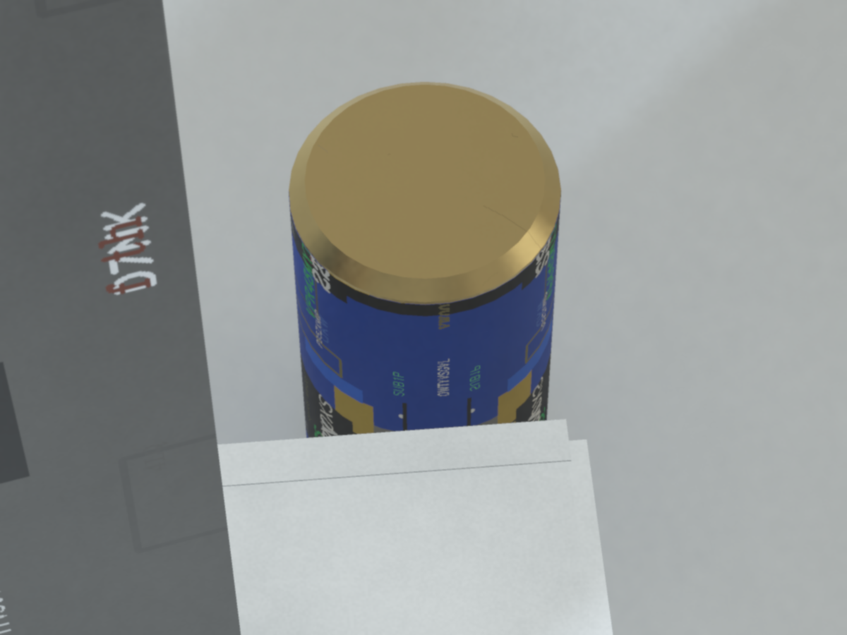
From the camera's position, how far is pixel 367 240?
0.68m

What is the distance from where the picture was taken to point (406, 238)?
26.72 inches

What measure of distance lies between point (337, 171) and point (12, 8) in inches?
15.60

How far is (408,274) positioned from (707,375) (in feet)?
0.51

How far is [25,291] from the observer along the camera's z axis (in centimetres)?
33.5

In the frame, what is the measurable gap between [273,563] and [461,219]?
167 mm

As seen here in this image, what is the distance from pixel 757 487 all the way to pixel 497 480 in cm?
25.0

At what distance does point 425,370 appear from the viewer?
27.49 inches

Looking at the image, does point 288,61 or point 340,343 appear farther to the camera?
point 288,61

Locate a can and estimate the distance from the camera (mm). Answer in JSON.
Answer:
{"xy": [424, 262], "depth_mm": 675}

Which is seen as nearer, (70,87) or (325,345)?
(70,87)

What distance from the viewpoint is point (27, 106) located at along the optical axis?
1.009 feet

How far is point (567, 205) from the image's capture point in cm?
83.4

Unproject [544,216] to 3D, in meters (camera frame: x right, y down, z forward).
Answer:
(0.029, -0.024, 0.684)

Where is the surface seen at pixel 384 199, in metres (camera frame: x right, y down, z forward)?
(-0.009, -0.028, 0.685)

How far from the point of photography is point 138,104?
313mm

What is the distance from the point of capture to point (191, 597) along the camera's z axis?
0.41m

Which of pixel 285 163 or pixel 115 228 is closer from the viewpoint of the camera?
pixel 115 228
